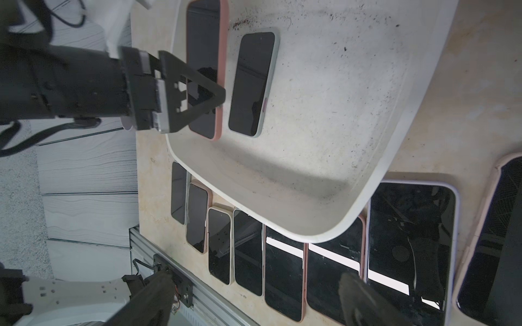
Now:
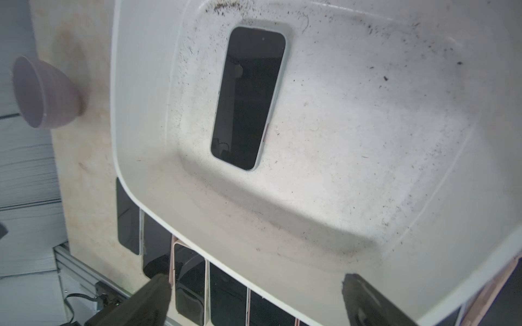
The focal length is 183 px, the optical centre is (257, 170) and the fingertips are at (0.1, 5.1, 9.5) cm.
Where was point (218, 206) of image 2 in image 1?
[233, 168]
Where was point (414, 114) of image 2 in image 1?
[368, 71]
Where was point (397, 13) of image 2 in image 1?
[347, 1]
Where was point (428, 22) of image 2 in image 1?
[369, 2]
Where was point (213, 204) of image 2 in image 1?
[230, 167]
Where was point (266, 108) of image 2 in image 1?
[264, 86]
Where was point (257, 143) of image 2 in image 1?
[258, 113]
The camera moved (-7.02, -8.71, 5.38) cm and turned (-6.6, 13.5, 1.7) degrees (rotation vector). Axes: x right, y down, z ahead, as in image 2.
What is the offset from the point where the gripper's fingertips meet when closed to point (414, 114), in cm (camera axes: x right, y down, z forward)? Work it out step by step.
In image 1: (368, 71)
Lens distortion: small
With the camera's turn undone = (368, 71) rotated by (6.6, -13.5, -1.7) degrees = (318, 52)
Disparity in x = 318 − 414 = -96 px
Pixels from centre = 318 − 257 = 61 px
Depth = (focal length × move right − pixels from centre × move ahead) / disparity = (183 × (-7.02) − 61 × 5.38) / (-96) = (-1284.66 − 328.18) / (-96) = -1612.84 / (-96) = 16.8 cm
Right of the camera ≈ 14.4 cm
Down from the camera ≈ -4.9 cm
Offset = (right, down, depth) − fingertips = (14.4, -4.9, 16.8) − (0.1, 5.1, 9.5) = (14.3, -10.0, 7.3) cm
Between the fingers? no
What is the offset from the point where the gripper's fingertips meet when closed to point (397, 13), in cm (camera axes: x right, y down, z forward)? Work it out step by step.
In image 1: (347, 1)
Lens distortion: small
With the camera's turn undone = (347, 1) rotated by (6.6, -13.5, -1.7) degrees = (300, -28)
Disparity in x = 300 − 397 = -97 px
Pixels from centre = 300 − 257 = 43 px
Depth = (focal length × move right − pixels from centre × move ahead) / disparity = (183 × (-7.02) − 43 × 5.38) / (-97) = (-1284.66 − 231.34) / (-97) = -1516 / (-97) = 15.6 cm
Right of the camera ≈ 11.9 cm
Down from the camera ≈ -12.6 cm
Offset = (right, down, depth) − fingertips = (11.9, -12.6, 15.6) − (0.1, 5.1, 9.5) = (11.8, -17.7, 6.1) cm
Between the fingers? no
